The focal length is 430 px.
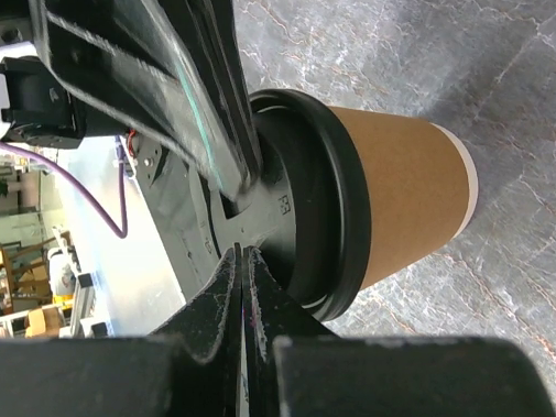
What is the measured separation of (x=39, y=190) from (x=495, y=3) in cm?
579.7

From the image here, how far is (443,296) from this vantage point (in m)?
0.216

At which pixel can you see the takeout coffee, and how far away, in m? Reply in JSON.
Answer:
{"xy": [401, 199], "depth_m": 0.149}

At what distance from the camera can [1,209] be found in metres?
4.814

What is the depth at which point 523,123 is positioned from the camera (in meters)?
0.174

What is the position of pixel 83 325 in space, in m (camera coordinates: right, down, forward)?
(-0.406, 0.243, 0.874)

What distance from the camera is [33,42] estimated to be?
0.461 feet

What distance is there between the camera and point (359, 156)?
0.139 metres

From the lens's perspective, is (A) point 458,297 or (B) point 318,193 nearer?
(B) point 318,193

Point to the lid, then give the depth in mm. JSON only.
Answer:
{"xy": [339, 204], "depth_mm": 130}

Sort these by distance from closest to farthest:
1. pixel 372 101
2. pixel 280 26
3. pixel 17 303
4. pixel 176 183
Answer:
pixel 372 101
pixel 280 26
pixel 176 183
pixel 17 303

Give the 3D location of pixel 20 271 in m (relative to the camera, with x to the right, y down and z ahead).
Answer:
(-2.800, 0.684, 4.500)

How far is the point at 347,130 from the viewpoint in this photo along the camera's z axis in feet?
0.457

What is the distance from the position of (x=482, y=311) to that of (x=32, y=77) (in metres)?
0.427

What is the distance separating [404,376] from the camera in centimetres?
3.3

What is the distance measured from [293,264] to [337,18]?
169mm

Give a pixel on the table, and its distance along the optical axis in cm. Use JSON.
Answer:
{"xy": [494, 33], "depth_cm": 17.7}

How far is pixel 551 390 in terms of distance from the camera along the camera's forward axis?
183 millimetres

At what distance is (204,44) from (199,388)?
9.6 cm

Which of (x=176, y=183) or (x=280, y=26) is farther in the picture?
(x=176, y=183)
